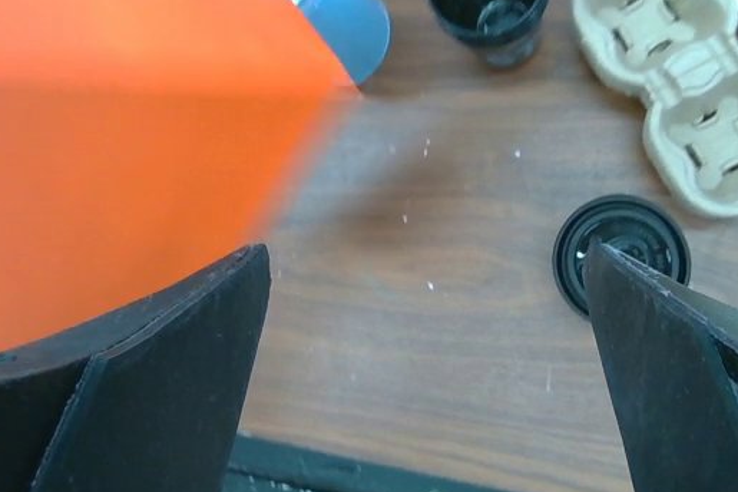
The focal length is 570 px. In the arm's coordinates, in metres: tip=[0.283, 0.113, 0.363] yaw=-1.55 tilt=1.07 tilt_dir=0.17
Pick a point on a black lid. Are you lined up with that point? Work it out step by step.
Black lid: at (624, 221)
Spot straight below the gripper: (538, 274)
Gap right in the image ~ 0.066 m
Gap up in the image ~ 0.033 m
Image right, in the arm's axes = (cos(yaw), sin(yaw)) = (cos(-1.55), sin(-1.55)) = (0.021, -1.000)
Image up, in the arm's axes = (-sin(yaw), cos(yaw)) = (1.000, 0.021)
Move = gap right * image right + gap up * image up = 0.066 * (0.021, -1.000) + 0.033 * (1.000, 0.021) = (0.034, -0.065) m
Goal = tip + move = (0.283, 0.113) + (0.034, -0.065) = (0.317, 0.048) m
Length of the move = sqrt(0.034**2 + (-0.065)**2) = 0.073 m
Lined up (within 0.02 m)? 0.073 >= 0.02, so no
